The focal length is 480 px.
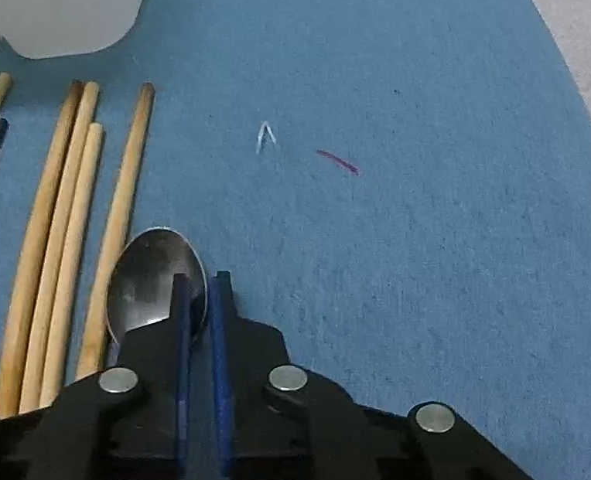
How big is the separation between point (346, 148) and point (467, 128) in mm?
43

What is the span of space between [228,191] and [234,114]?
0.030 m

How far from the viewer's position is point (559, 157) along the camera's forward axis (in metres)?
0.143

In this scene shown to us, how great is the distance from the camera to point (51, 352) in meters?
0.124

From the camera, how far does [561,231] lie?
0.133m

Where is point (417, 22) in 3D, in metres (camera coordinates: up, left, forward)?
(0.084, -0.052, 0.172)

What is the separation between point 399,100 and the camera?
15.6 centimetres

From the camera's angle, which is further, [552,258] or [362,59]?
[362,59]

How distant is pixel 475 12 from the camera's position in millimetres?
173

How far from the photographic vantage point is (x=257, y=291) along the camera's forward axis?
133 millimetres

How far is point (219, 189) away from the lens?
0.483 ft

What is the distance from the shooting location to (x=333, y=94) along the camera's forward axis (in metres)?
0.159

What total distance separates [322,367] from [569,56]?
3.133 ft

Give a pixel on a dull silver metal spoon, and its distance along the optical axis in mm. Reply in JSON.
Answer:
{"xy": [149, 288], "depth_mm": 128}

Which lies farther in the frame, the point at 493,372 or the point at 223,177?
the point at 223,177

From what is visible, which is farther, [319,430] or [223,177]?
[223,177]

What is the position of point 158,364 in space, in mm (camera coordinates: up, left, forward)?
(-24, 25, 85)

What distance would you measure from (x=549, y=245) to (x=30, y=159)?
0.183 m
